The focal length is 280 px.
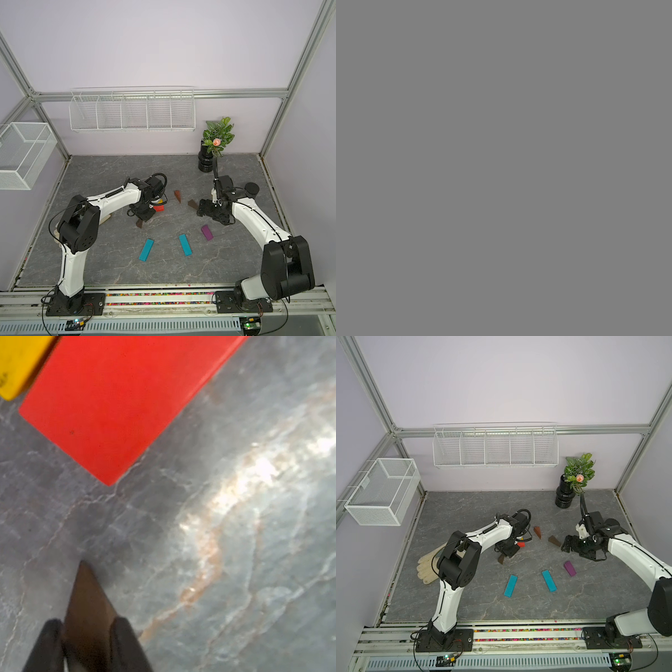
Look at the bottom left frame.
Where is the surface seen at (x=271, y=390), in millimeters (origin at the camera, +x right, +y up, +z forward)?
(24, 27, 79)

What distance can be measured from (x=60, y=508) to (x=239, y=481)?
5.5 centimetres

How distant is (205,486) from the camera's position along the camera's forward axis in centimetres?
9.1

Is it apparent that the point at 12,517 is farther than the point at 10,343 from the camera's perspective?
Yes

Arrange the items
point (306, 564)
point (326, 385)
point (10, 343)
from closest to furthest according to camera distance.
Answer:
1. point (10, 343)
2. point (326, 385)
3. point (306, 564)

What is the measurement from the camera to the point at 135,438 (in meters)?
0.07

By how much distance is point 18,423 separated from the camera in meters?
0.08

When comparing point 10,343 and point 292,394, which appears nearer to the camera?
point 10,343

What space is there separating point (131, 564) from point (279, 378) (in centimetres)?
6.8

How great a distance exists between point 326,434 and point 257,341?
2.9 cm

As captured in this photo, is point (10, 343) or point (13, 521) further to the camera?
point (13, 521)

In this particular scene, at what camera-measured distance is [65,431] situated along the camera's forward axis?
0.209 ft

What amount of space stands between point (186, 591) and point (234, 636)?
0.03 meters

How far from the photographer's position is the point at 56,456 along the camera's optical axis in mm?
82

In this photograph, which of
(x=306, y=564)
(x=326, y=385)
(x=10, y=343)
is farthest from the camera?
(x=306, y=564)

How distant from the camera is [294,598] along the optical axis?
11.5 centimetres

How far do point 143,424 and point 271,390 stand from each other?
3.4 cm

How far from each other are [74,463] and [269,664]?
105mm

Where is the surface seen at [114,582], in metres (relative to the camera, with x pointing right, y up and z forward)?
(-0.020, -0.027, 0.109)

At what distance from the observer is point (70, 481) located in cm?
8.7

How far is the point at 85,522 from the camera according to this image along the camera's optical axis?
9.5 centimetres

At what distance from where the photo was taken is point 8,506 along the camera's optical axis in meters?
0.09

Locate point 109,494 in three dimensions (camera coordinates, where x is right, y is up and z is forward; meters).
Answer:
(-0.019, 0.003, 0.090)
